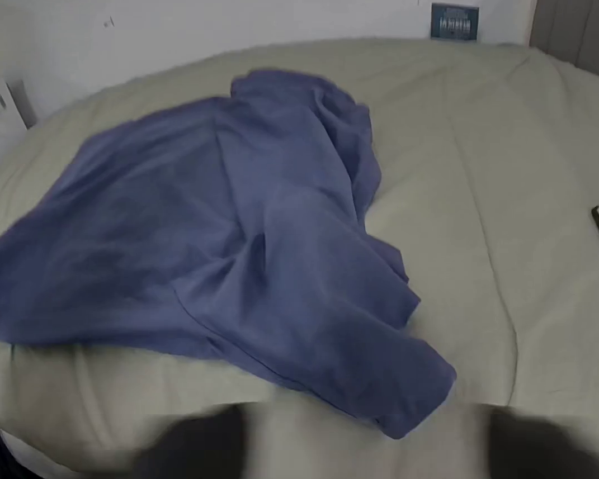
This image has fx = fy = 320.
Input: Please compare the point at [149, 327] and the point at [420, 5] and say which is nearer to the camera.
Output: point at [149, 327]
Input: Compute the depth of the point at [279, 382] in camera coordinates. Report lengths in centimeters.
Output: 19.5
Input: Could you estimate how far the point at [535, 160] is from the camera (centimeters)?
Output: 31.8
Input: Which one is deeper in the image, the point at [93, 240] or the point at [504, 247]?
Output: point at [93, 240]
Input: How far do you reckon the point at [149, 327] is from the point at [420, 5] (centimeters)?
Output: 120.7
